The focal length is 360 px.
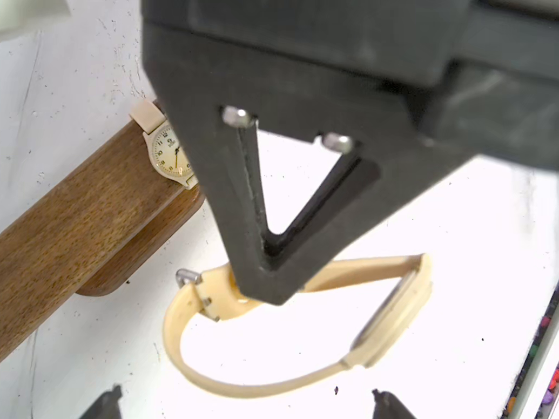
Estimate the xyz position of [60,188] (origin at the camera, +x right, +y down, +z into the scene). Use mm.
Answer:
(-125, -11, 198)

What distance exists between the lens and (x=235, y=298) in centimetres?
12.3

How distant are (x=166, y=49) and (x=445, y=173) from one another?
0.184 feet

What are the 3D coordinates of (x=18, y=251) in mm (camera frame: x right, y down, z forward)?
(-143, 22, 189)

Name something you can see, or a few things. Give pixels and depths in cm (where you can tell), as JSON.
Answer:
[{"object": "cream watch", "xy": [394, 320]}, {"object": "stand", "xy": [34, 258], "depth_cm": 19.1}]

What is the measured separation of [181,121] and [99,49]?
0.307 meters

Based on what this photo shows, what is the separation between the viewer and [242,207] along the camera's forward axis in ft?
0.300

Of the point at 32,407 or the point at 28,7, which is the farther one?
the point at 32,407

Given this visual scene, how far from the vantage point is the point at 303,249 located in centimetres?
9.9

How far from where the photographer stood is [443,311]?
0.955 ft

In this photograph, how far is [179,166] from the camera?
209 mm

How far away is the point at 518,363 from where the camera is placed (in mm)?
288

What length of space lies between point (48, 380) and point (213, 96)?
0.906ft

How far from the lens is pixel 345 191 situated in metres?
0.088

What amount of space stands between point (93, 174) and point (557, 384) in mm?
357

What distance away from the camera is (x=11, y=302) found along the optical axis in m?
0.187

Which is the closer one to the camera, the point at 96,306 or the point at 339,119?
the point at 339,119

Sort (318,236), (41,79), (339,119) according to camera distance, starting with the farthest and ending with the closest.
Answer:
1. (41,79)
2. (318,236)
3. (339,119)
